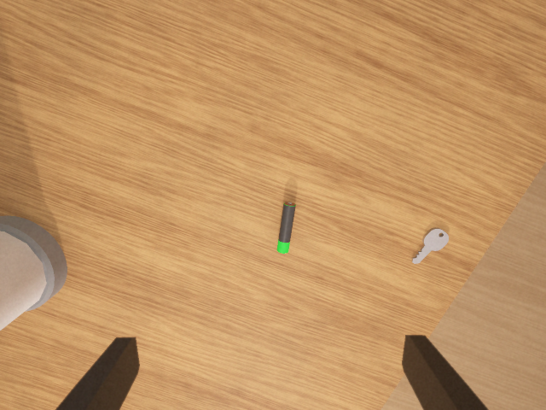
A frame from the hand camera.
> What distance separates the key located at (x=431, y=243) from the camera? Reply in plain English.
The key located at (x=431, y=243) is at a depth of 0.265 m.
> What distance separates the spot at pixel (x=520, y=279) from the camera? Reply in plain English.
The spot at pixel (x=520, y=279) is at a depth of 0.978 m.
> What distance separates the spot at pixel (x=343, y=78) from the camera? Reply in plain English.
The spot at pixel (x=343, y=78) is at a depth of 0.232 m.
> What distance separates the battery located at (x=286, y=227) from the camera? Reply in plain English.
The battery located at (x=286, y=227) is at a depth of 0.259 m.
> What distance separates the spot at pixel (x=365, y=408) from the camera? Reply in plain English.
The spot at pixel (x=365, y=408) is at a depth of 0.328 m.
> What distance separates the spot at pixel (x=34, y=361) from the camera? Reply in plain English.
The spot at pixel (x=34, y=361) is at a depth of 0.330 m.
